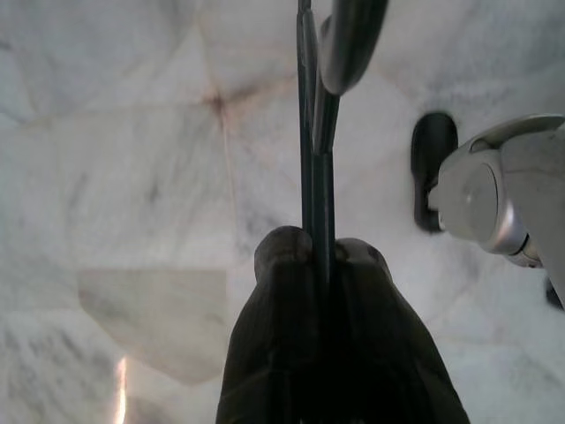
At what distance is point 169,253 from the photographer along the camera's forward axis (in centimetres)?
71.6

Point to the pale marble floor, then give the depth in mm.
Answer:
[132,177], 702 mm

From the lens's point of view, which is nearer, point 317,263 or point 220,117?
point 317,263

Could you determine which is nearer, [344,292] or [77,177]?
[344,292]

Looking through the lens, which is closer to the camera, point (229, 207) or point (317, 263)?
point (317, 263)

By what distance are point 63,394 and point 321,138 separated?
1019 millimetres

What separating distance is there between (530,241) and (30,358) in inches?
40.15

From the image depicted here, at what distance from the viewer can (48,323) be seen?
819 millimetres

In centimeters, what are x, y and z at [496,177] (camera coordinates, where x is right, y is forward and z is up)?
(15.8, 26.6, 2.9)

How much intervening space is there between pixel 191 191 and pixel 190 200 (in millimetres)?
17

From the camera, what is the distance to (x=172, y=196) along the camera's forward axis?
69.3cm

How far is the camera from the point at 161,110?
26.36 inches

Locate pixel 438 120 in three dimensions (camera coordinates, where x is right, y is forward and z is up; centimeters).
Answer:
(24.7, 57.6, 15.4)

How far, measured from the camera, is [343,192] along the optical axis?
0.630m

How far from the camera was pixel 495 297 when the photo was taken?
617 mm

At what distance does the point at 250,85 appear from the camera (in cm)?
63.0

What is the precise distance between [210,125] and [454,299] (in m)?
0.537

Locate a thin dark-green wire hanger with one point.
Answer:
[316, 177]

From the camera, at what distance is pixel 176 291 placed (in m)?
0.729
